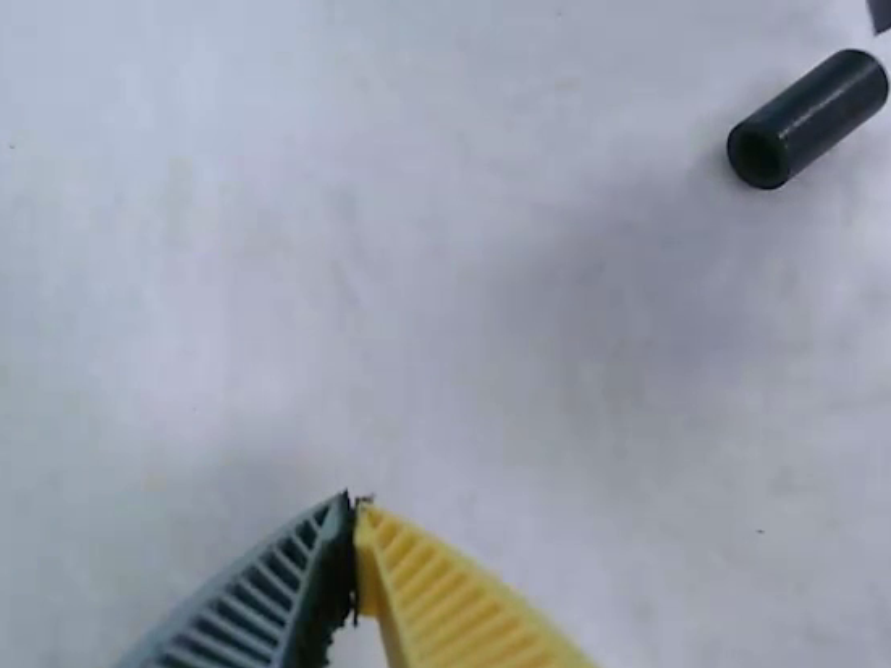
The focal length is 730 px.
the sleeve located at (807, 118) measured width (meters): 0.017
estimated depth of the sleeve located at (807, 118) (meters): 0.169
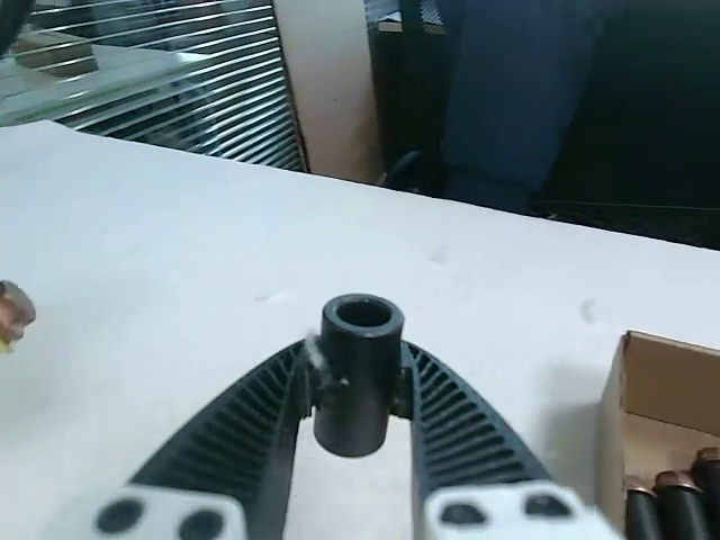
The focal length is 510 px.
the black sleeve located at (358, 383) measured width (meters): 0.020
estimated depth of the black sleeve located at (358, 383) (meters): 0.119
